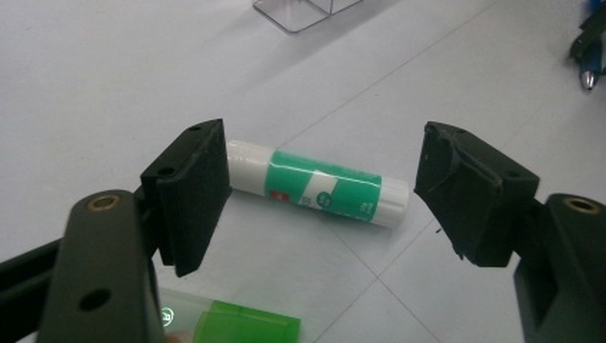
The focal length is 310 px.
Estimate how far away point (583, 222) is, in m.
0.065
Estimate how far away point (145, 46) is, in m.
0.237
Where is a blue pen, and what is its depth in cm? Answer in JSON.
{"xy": [589, 63], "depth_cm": 23.0}
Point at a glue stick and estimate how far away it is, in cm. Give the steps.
Position in the image: (322, 186)
Edge pixels: (309, 206), (320, 161)
Size in pixels = √((320 - 309)² + (206 - 161)²) = 46 px
Physical size ≈ 2.3 cm
Depth = focal length · physical size / size in pixels = 310 · 2.3 / 46 = 15.5 cm
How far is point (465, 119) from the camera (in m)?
0.210
